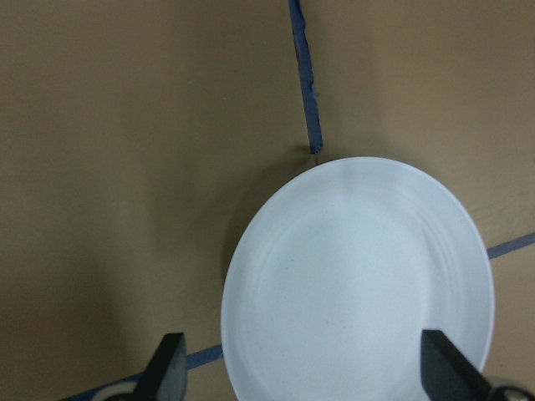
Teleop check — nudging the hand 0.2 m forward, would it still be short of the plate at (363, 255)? No.
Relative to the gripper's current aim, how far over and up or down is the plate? Right: 0.054 m; up: 0.005 m.
